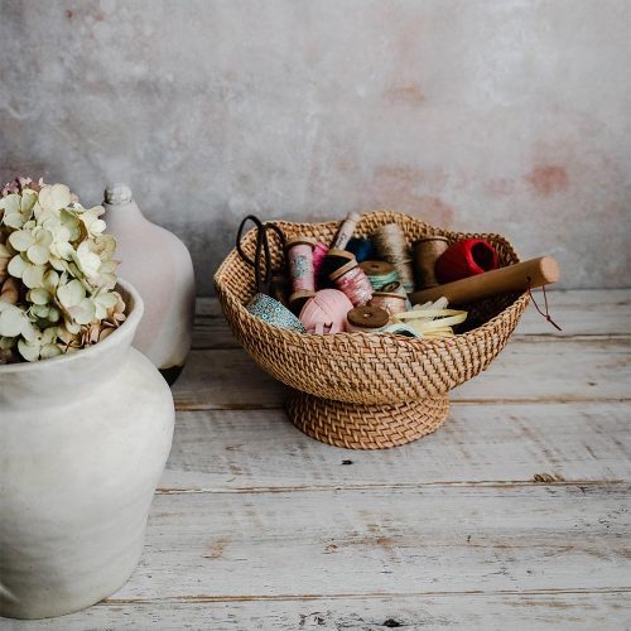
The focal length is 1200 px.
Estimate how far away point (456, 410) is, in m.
1.263
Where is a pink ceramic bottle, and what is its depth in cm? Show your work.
Position in the image: (154, 280)
Opposite edges: (124, 184), (177, 376)
Size in pixels = √((177 − 124)² + (376 − 184)²) = 199 px
Physical size ≈ 20.1 cm
Distance = focal length × physical size / size in pixels = 1200 × 20.1 / 199 = 121.2 cm
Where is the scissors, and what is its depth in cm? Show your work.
Position in the image: (260, 251)
Opposite edges: (256, 217), (264, 293)
Size in pixels = √((264 − 256)² + (293 − 217)²) = 76 px
Physical size ≈ 8.3 cm
Distance = focal length × physical size / size in pixels = 1200 × 8.3 / 76 = 131.1 cm
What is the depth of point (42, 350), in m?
0.942
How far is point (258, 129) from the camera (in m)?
1.400
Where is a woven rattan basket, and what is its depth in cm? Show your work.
Position in the image: (366, 362)
Opposite edges: (235, 335), (490, 362)
Size in pixels = √((490 − 235)² + (362 − 335)²) = 256 px
Physical size ≈ 24.3 cm
Distance = focal length × physical size / size in pixels = 1200 × 24.3 / 256 = 113.9 cm
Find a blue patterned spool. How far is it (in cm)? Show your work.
Position in the image: (274, 313)
Opposite edges: (250, 300), (306, 331)
Size in pixels = √((306 − 250)² + (331 − 300)²) = 64 px
Physical size ≈ 6.3 cm
Distance = focal length × physical size / size in pixels = 1200 × 6.3 / 64 = 118.1 cm
